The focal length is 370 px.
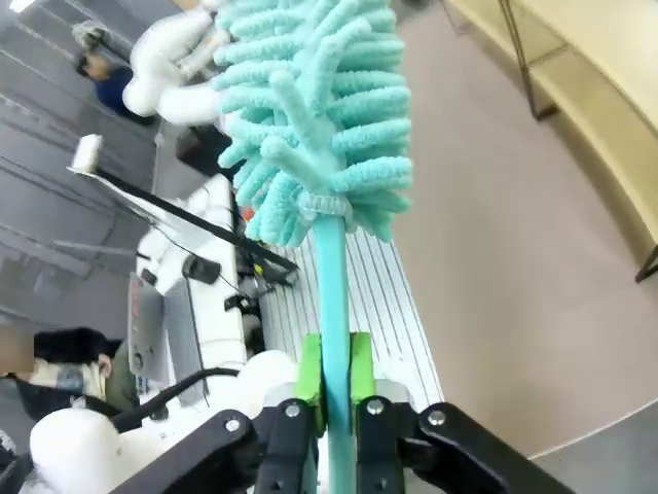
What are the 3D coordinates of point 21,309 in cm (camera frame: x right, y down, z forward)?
(-254.1, 45.0, 230.7)

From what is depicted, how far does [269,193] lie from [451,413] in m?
0.087

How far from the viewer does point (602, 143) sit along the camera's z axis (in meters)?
0.441

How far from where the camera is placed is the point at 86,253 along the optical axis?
121.24 inches

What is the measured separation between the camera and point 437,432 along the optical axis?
0.087 meters

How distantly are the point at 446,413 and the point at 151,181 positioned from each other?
4235 mm

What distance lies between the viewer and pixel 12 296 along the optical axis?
2287 millimetres

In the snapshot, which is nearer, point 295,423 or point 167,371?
point 295,423

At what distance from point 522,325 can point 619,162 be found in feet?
1.052

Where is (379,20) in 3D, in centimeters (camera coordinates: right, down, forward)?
(1.7, -7.9, 10.8)

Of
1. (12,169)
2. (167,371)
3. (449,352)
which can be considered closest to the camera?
(449,352)

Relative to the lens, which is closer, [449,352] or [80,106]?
[449,352]

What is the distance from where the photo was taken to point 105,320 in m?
2.914

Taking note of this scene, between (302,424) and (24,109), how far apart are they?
457.1 cm

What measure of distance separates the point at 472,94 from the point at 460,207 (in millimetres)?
307

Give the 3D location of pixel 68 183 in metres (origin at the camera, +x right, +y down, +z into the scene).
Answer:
(-2.796, -0.762, 3.273)

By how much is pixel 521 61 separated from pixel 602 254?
372 millimetres

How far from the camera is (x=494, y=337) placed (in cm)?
60.7

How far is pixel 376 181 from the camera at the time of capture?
0.112m

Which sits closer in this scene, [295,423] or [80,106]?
[295,423]

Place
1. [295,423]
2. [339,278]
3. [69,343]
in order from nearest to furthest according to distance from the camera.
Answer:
[295,423]
[339,278]
[69,343]

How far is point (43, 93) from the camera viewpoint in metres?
3.024

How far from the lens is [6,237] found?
8.029 feet
